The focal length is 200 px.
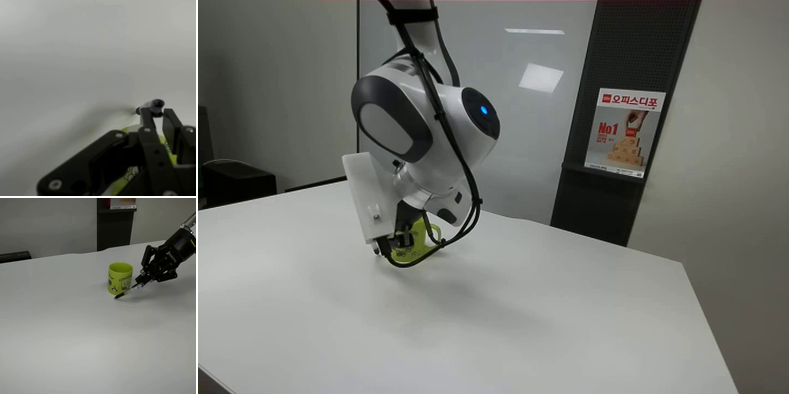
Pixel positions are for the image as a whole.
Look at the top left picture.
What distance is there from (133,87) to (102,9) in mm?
105

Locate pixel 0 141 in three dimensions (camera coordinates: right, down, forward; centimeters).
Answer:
(-8.3, 3.8, 18.4)

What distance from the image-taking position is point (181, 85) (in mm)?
340

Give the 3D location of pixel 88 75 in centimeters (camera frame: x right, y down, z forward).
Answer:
(-1.0, -2.5, 22.5)

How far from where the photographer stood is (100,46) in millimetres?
227

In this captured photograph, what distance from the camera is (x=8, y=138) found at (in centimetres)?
18.7

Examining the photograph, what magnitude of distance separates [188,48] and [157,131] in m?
0.155

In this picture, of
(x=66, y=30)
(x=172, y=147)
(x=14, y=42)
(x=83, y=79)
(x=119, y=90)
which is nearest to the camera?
(x=172, y=147)

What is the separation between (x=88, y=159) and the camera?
0.328ft

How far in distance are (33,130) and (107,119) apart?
8.9 cm

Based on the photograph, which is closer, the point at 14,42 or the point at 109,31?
the point at 14,42

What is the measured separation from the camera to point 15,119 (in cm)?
18.8

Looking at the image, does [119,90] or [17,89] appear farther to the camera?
[119,90]

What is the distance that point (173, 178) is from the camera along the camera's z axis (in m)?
0.074

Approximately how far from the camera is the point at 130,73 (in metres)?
0.262

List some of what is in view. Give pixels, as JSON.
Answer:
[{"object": "mug", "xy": [122, 182]}, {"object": "pen", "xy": [151, 104]}]

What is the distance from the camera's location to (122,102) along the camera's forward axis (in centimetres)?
26.2

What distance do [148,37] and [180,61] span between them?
0.094 meters
